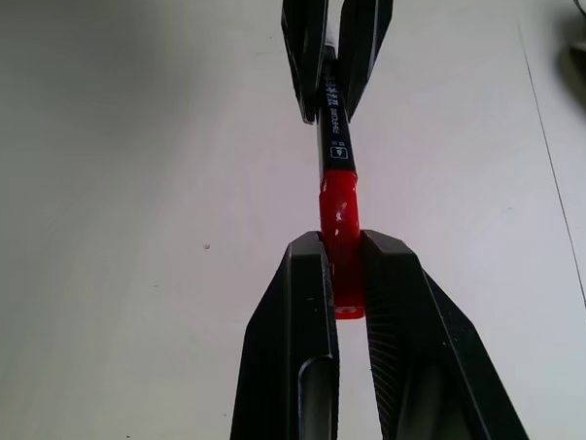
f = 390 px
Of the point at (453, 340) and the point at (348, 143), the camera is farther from the point at (348, 143).
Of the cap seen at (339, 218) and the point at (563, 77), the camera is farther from the point at (563, 77).
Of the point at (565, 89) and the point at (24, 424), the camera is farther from the point at (565, 89).
